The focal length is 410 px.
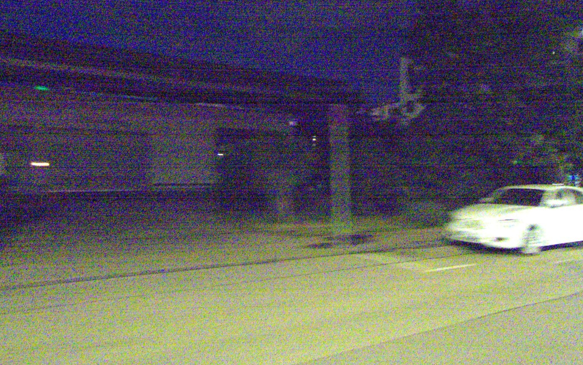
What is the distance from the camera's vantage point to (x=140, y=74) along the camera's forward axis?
48.5 ft

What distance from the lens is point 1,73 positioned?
52.5 ft

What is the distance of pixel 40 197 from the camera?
14.3 metres

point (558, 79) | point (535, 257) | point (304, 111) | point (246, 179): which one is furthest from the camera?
point (304, 111)

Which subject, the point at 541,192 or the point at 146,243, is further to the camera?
the point at 541,192

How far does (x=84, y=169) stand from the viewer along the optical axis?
17843 millimetres

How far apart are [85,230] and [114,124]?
9.82m

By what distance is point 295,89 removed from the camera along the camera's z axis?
18.0 meters

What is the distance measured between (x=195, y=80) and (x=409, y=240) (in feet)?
34.5

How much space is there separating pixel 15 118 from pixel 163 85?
18.8 feet

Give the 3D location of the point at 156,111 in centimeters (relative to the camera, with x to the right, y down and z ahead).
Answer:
(-618, -312, 1879)

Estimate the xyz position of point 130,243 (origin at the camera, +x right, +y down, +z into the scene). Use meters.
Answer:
(-3.09, 1.14, 7.92)

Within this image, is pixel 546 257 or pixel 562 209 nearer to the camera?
pixel 546 257

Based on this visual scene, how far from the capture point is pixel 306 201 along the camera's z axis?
1485 cm

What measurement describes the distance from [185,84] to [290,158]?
914 cm

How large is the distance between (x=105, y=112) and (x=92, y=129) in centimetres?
93

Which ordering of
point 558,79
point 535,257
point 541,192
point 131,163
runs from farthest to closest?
point 131,163
point 558,79
point 541,192
point 535,257

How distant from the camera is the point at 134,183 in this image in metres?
18.8

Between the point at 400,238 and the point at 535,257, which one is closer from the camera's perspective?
the point at 535,257

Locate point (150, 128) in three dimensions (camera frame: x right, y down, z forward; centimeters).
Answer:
(-642, -239, 1866)

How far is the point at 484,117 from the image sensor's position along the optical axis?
14287mm

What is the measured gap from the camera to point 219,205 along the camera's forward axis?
1316 cm

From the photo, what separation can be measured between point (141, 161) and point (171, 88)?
355 cm
